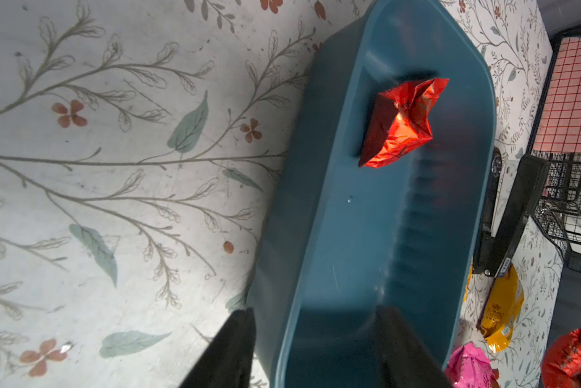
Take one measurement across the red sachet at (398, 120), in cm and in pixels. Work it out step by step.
Real size ≈ 4.8 cm
Edge pixels: (372, 113), (431, 130)
Size in the image = √((431 − 372)² + (130 − 113)²) = 61 px
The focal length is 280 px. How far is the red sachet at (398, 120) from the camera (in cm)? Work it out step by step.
Depth = focal length × real size / size in the image = 280 × 4.8 / 61 = 22.0 cm
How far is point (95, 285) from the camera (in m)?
0.137
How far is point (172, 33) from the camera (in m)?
0.148
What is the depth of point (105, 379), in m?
0.141
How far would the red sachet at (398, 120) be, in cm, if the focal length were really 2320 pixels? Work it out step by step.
Depth = focal length × real size / size in the image = 2320 × 4.8 / 61 = 182.6 cm
